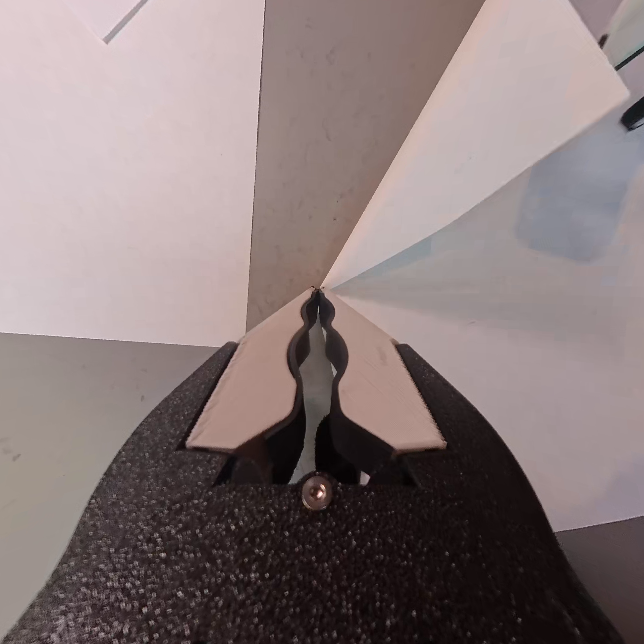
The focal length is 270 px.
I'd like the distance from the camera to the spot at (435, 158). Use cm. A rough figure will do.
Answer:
15 cm
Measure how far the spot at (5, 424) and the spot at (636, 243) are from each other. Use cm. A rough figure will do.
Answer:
37 cm
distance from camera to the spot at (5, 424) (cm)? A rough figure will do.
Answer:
16 cm
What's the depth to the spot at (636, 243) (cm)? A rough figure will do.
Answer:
14 cm
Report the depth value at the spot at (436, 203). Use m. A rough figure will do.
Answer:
0.15 m
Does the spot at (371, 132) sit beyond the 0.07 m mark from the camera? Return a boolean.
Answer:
true
